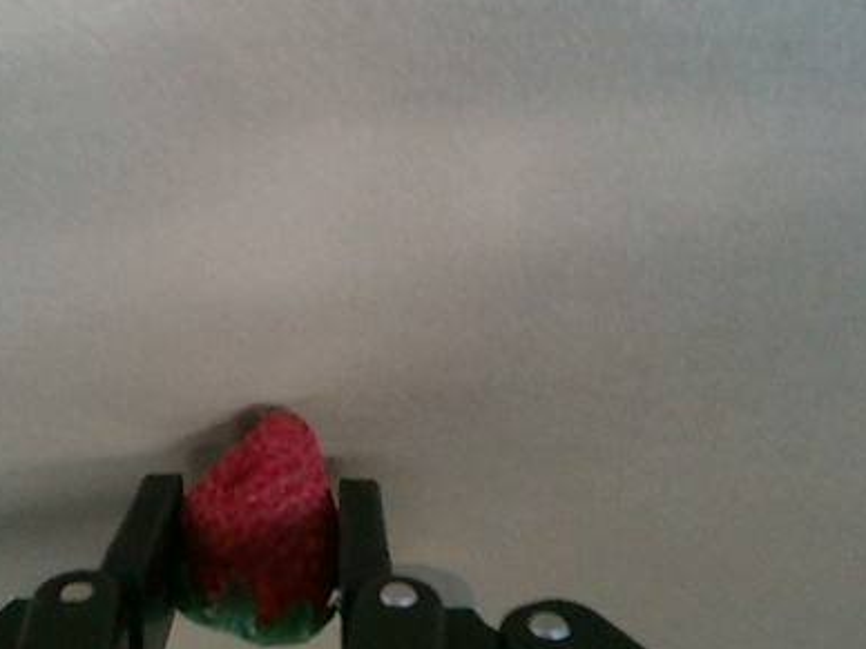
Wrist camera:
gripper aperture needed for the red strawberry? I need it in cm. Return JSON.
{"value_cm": 2.6}
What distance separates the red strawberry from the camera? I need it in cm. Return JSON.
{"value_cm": 14.2}
